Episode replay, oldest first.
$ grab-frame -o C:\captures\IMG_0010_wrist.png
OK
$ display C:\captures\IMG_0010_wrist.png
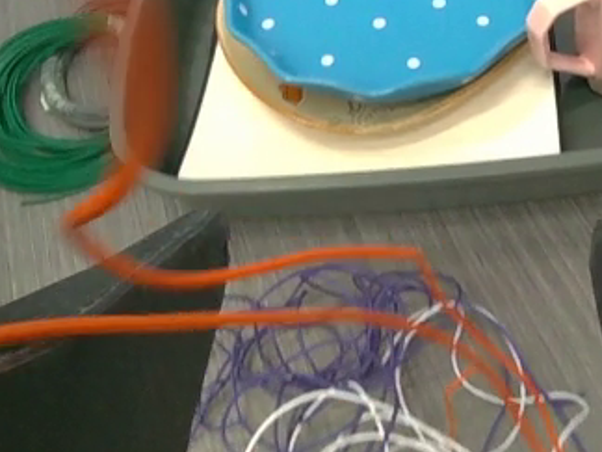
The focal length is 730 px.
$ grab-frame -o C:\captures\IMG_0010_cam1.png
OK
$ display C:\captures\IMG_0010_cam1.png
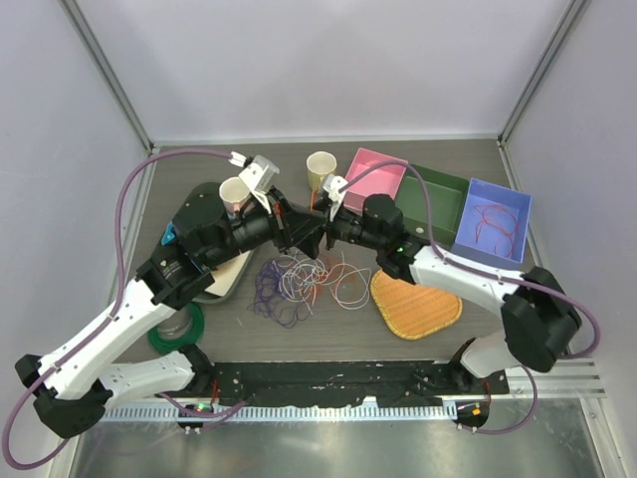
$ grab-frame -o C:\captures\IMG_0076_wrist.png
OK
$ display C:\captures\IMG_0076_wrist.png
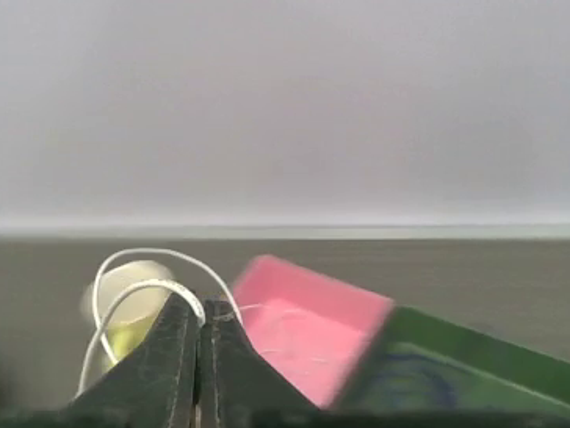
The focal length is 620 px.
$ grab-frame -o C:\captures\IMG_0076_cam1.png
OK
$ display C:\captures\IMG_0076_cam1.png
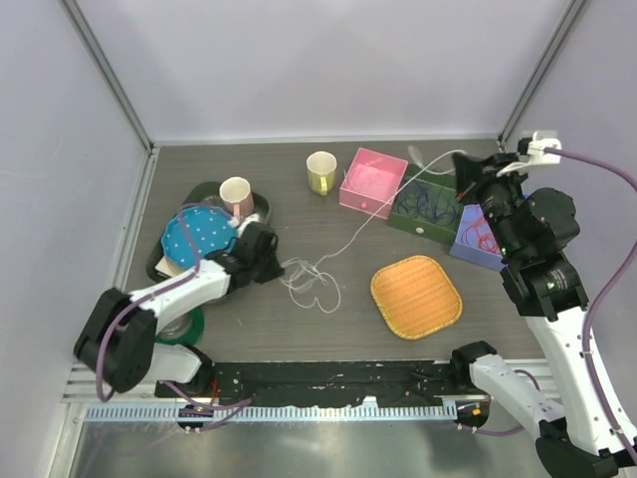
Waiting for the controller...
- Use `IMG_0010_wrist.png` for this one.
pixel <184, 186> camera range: 0.380 meters
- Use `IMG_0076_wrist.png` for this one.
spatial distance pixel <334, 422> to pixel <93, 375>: 0.681 meters
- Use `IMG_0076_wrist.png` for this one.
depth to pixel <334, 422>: 0.035 meters
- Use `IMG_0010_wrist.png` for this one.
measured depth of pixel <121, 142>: 0.402 meters
